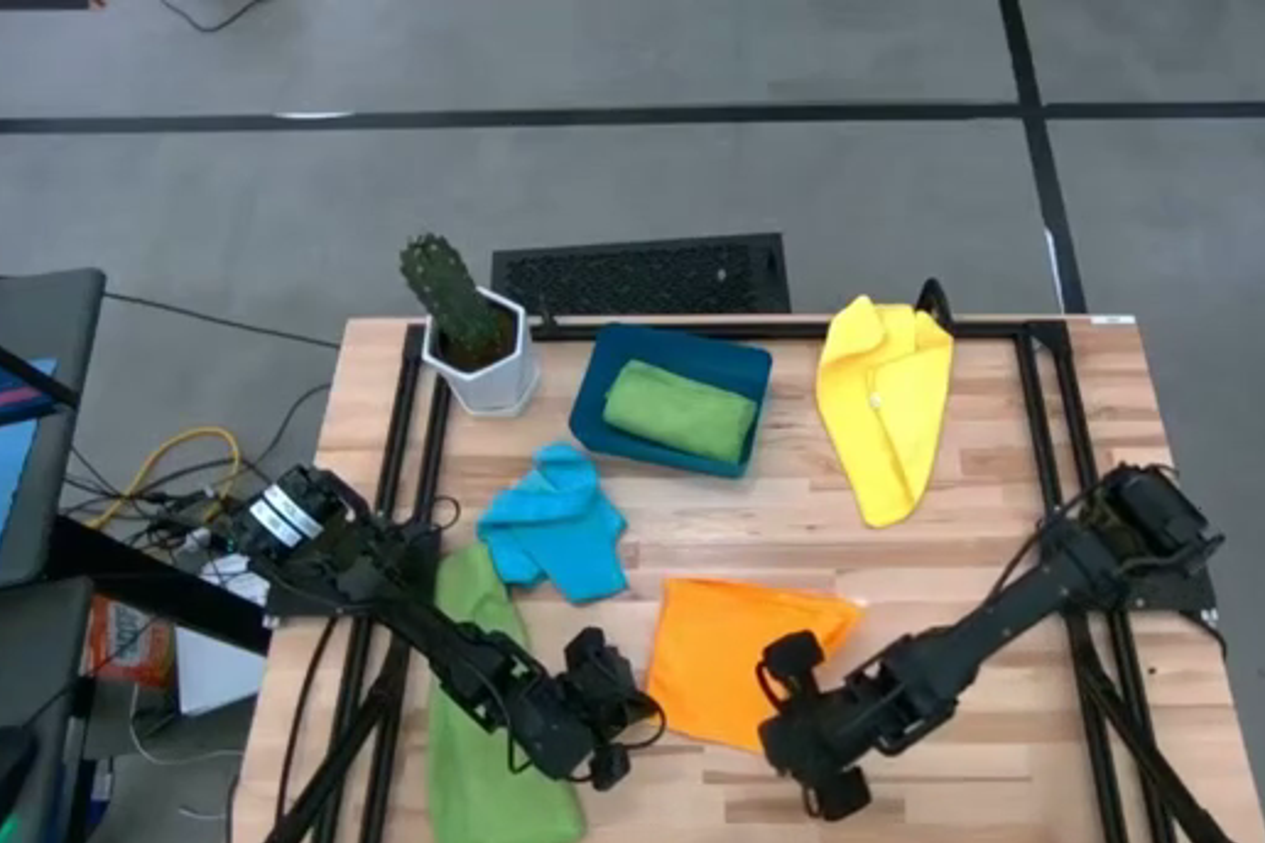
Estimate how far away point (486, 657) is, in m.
0.79
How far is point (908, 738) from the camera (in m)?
0.69
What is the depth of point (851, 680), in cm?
71.7
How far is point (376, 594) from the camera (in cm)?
67.3
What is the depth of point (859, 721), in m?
0.69
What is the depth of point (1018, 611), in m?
0.66
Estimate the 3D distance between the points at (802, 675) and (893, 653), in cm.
16.4
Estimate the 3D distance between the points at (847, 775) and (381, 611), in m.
0.48
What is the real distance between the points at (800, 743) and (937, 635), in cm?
15.6
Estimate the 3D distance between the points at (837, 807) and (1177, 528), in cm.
42.1
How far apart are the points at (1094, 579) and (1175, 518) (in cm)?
9.3
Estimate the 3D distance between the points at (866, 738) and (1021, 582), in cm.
19.7
